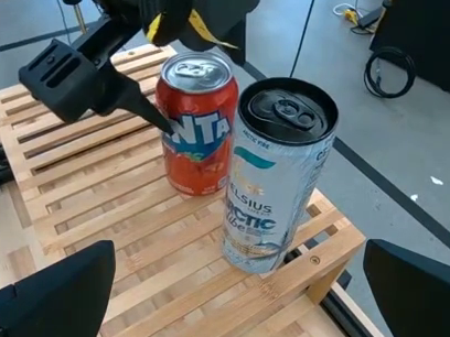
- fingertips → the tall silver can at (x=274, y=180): 99mm
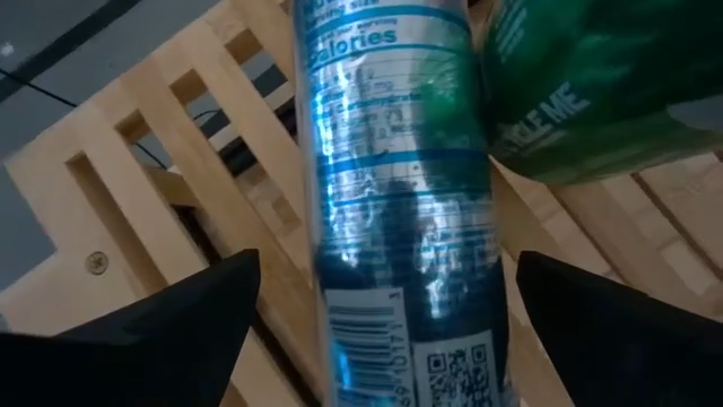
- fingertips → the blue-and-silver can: 37mm
